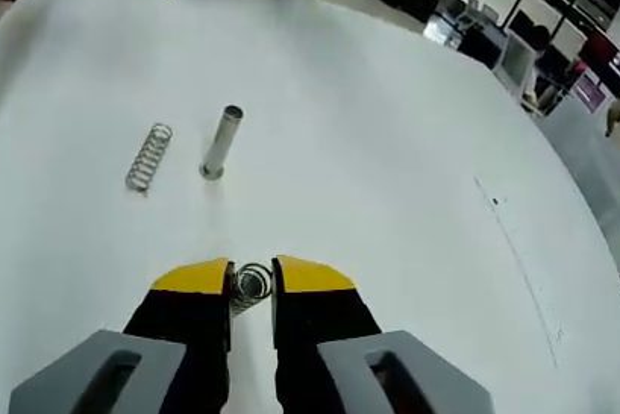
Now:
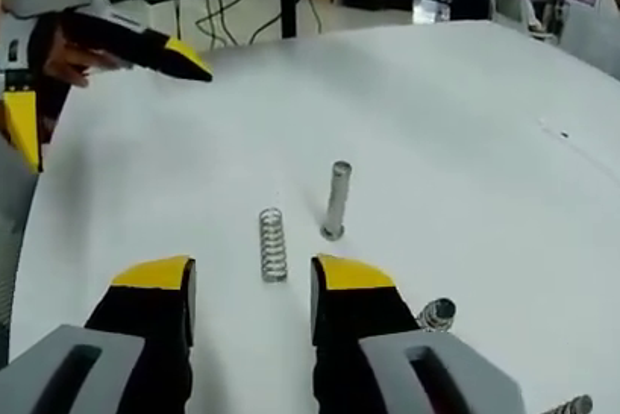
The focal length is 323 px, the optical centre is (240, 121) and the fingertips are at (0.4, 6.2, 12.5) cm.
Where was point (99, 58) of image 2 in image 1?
out of view
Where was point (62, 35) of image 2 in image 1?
out of view
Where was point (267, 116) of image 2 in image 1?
[215, 46]
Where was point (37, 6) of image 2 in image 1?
out of view
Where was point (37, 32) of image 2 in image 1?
out of view
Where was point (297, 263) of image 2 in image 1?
[163, 183]
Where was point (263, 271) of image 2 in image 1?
[128, 176]
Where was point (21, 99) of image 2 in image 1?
out of view
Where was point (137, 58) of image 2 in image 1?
out of view
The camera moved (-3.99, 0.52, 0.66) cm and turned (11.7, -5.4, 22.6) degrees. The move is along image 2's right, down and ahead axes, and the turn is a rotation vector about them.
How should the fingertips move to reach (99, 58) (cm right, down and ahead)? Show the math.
In image 1: out of view, so can't triangulate
Depth ≈ 27.3 cm
Right of the camera ≈ -13.0 cm
Down from the camera ≈ -5.8 cm
From the fingertips = (right, down, depth) − fingertips = (-13.0, -5.8, 27.3) − (0.4, 6.2, 12.5) = (-13.4, -12.0, 14.8) cm
Between the fingers? no
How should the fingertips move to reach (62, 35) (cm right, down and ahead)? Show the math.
In image 1: out of view, so can't triangulate
Depth ≈ 24.6 cm
Right of the camera ≈ -15.6 cm
Down from the camera ≈ -7.6 cm
From the fingertips = (right, down, depth) − fingertips = (-15.6, -7.6, 24.6) − (0.4, 6.2, 12.5) = (-16.0, -13.8, 12.1) cm
Between the fingers? no
